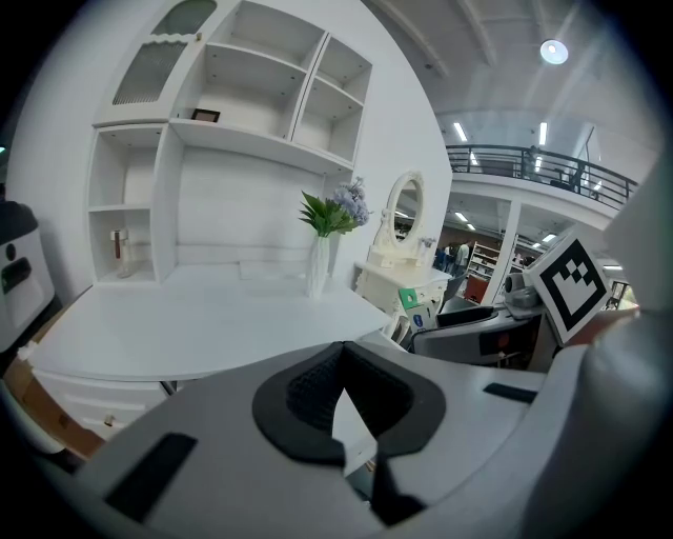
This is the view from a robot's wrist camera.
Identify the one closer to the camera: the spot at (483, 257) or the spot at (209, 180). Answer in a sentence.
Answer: The spot at (209, 180) is the nearer one.
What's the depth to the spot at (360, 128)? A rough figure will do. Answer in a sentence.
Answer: It's roughly 57 cm from the lens.
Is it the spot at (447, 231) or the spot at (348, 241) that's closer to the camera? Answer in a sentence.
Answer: The spot at (348, 241) is closer.
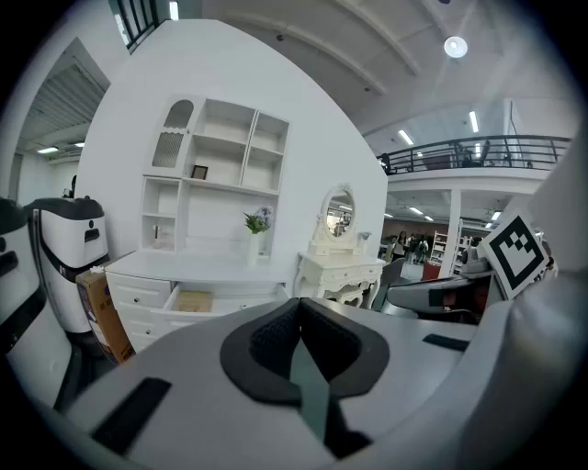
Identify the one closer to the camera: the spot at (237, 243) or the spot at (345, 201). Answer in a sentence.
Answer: The spot at (237, 243) is the nearer one.
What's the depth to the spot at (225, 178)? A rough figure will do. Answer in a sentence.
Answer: It's roughly 103 cm from the lens.
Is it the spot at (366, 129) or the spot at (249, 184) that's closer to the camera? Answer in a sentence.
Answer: The spot at (249, 184) is closer.
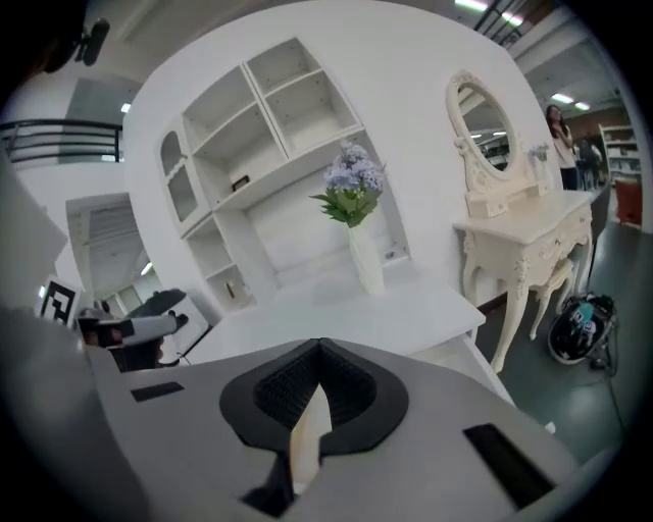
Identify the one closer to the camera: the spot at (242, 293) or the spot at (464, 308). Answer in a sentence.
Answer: The spot at (464, 308) is the nearer one.
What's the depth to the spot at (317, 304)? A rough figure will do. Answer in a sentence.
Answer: It's roughly 53 cm from the lens.
